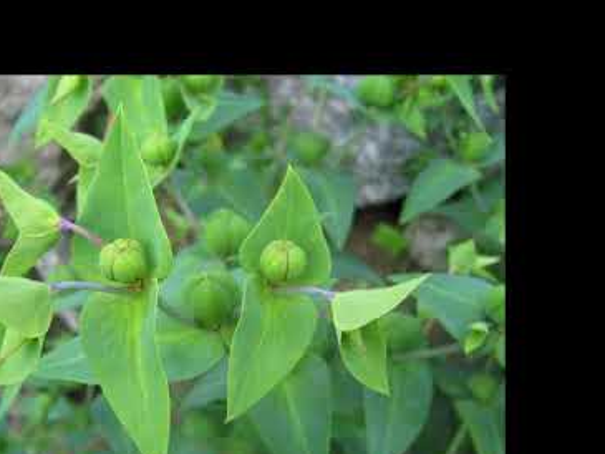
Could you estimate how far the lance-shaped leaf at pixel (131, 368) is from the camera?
The depth is 0.260 m.
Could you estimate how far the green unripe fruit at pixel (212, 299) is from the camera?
The depth is 0.276 m.
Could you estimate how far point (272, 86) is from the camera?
The depth is 0.483 m.
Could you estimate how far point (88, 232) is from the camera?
The depth is 0.267 m.
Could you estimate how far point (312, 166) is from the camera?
The depth is 0.389 m.
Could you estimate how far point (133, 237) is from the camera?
The depth is 0.266 m.
